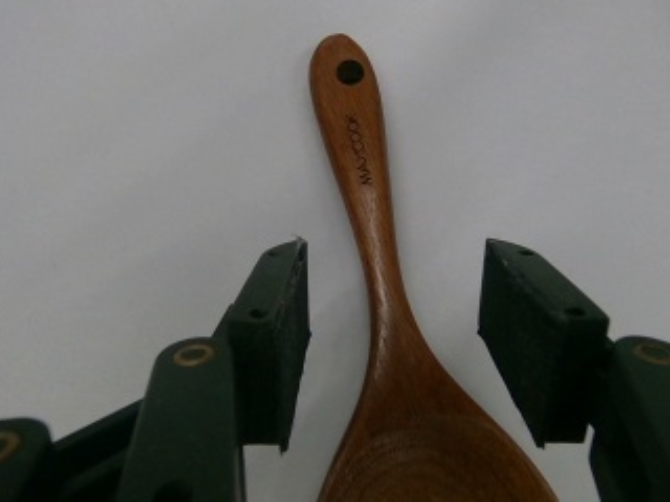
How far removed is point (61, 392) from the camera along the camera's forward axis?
0.483 ft

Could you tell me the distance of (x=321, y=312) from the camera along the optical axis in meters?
0.147

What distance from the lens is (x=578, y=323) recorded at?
0.227 ft

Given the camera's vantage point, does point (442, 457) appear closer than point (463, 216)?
Yes

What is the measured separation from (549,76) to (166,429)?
0.166 meters

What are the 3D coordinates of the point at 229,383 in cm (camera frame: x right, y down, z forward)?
(-1.5, 1.8, 6.4)

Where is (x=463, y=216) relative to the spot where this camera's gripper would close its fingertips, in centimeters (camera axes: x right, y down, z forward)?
(3.0, -1.9, 3.9)

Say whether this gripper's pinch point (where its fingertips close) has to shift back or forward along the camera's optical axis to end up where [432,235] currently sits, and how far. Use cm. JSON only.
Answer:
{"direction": "forward", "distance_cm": 3.8}

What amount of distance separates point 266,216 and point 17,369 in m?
0.094

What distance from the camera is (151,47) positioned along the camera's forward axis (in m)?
0.171

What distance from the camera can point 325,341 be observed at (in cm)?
14.5

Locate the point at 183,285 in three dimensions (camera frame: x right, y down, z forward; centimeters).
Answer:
(-5.0, 1.1, 15.2)

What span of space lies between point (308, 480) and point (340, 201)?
0.088 metres

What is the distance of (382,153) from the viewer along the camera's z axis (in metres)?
0.145

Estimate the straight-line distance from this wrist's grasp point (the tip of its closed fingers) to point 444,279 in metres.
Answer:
0.042

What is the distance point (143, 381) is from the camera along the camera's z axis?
147 mm

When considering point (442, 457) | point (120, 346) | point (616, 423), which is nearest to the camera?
point (616, 423)

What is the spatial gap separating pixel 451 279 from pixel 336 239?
0.040 metres

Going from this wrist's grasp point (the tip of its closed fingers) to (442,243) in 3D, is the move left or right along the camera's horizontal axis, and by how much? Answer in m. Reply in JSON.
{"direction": "right", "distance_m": 0.023}

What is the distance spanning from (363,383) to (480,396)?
0.038m

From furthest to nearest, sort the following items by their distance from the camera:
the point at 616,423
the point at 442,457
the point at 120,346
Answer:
the point at 120,346 > the point at 442,457 > the point at 616,423

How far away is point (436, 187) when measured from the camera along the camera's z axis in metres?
0.154

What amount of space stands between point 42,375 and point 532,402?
147 mm

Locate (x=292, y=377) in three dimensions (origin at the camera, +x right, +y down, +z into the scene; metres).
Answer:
(-0.008, 0.024, 0.085)

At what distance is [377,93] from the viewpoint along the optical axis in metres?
0.150
